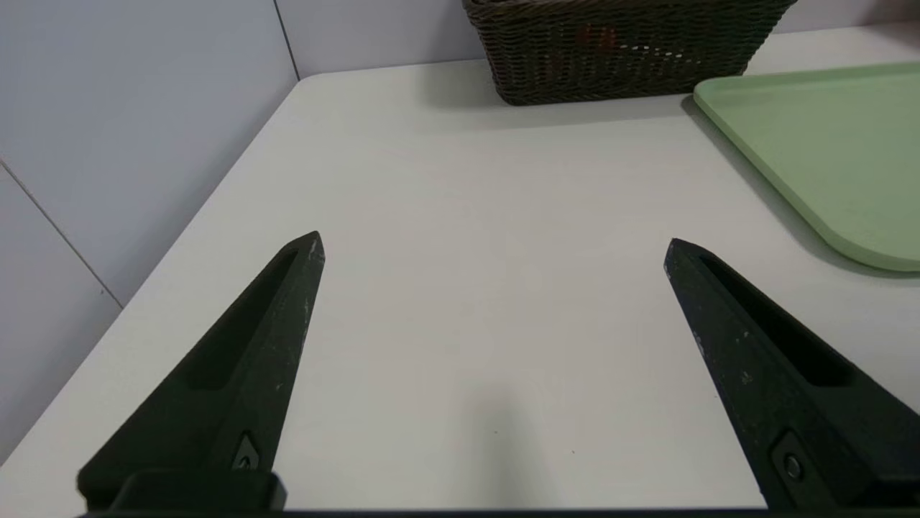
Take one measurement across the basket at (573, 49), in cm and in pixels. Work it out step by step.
True size ~ 24.2 cm
Edges: (486, 52), (754, 52)
Apparent size = 754 - 486 = 268 px
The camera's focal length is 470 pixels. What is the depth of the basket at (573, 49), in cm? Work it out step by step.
Distance = focal length * true size / apparent size = 470 * 24.2 / 268 = 42.4 cm
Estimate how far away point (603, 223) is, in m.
0.303
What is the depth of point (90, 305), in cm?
27.8
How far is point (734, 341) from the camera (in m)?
0.093
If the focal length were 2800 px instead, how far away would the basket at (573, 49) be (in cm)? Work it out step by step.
Distance = focal length * true size / apparent size = 2800 * 24.2 / 268 = 252.8 cm
